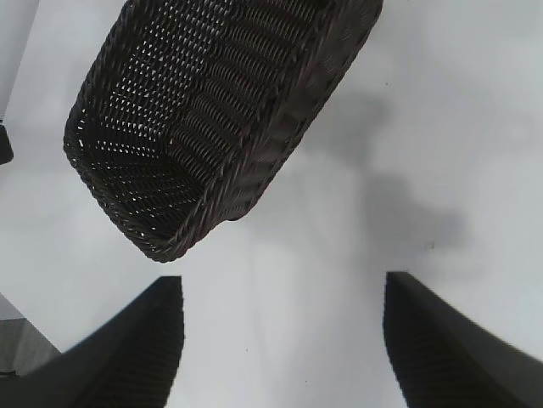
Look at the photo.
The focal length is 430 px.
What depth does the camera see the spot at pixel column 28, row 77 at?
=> 64.2 cm
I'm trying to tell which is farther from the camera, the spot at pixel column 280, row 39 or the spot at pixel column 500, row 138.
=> the spot at pixel column 280, row 39
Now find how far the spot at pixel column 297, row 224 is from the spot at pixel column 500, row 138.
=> 16.4 cm
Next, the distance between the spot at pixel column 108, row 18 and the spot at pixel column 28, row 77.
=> 16.9 cm
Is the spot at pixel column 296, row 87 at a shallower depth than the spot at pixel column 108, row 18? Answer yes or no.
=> yes
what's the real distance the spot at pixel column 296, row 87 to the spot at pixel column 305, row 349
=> 20.3 cm
